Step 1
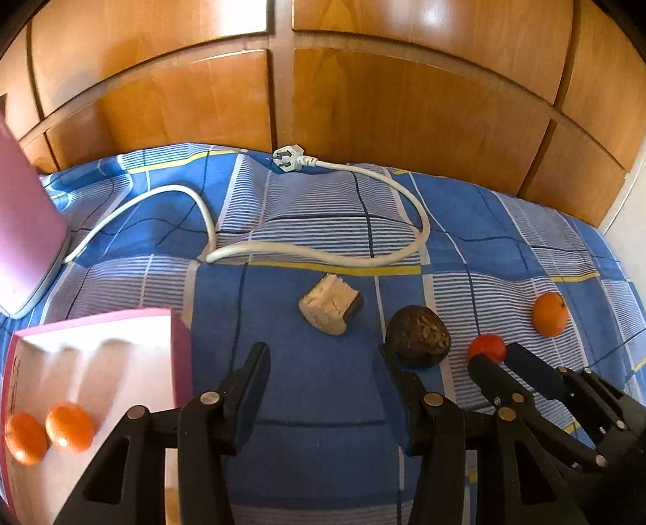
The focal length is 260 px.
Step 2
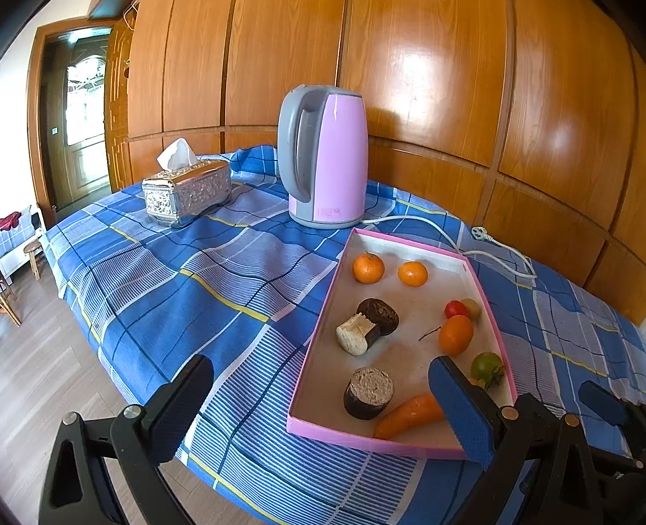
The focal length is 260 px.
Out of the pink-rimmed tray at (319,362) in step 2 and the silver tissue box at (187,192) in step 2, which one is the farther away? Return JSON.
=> {"estimate": "silver tissue box"}
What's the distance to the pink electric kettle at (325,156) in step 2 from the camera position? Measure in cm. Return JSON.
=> {"estimate_cm": 38.1}
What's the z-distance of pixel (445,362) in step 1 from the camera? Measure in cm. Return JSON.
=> {"estimate_cm": 14.9}
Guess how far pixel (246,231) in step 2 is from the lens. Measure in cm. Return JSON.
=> {"estimate_cm": 41.9}
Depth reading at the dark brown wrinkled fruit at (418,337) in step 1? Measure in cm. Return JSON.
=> {"estimate_cm": 13.9}
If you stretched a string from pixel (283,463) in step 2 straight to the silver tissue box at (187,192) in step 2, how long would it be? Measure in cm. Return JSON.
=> {"estimate_cm": 45.5}
